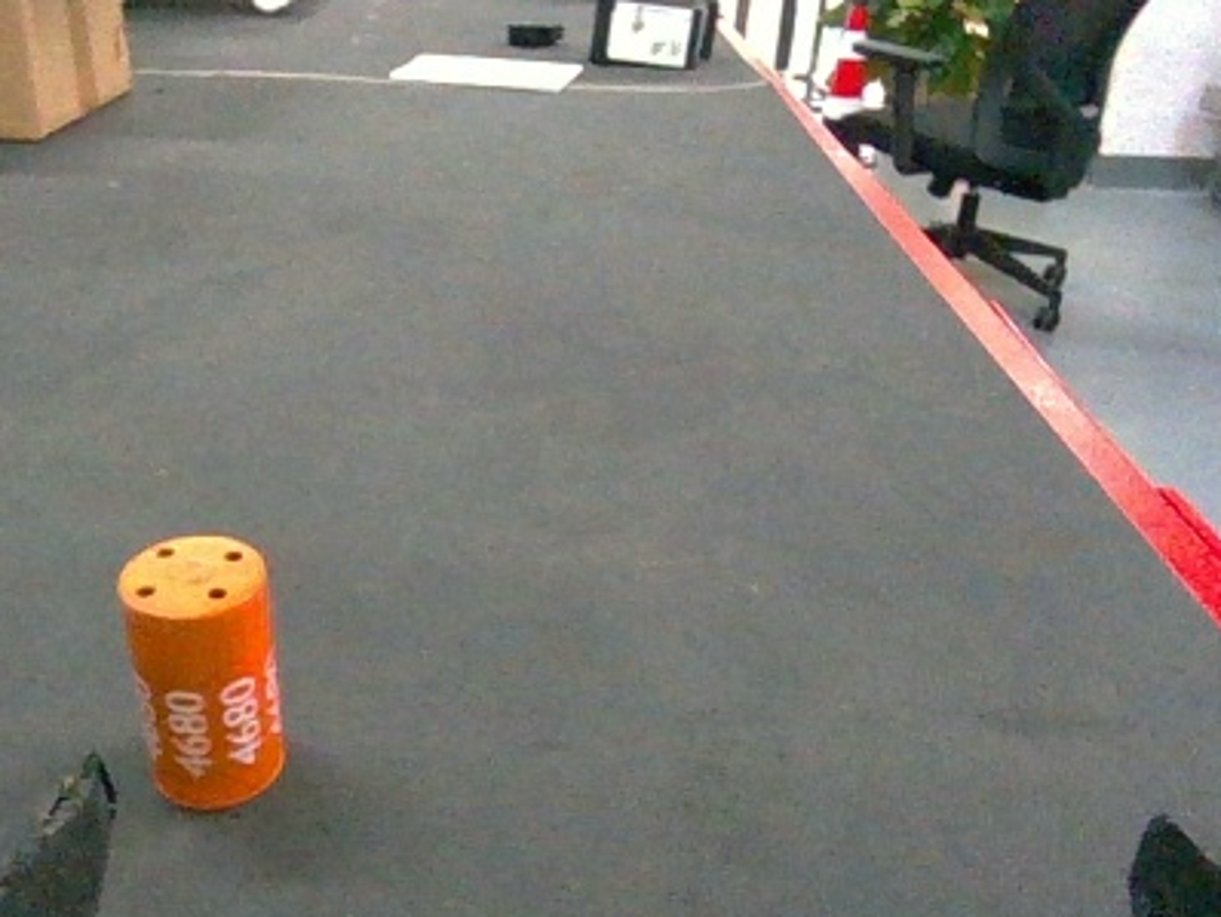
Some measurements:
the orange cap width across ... 4.3 centimetres.
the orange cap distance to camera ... 37.6 centimetres.
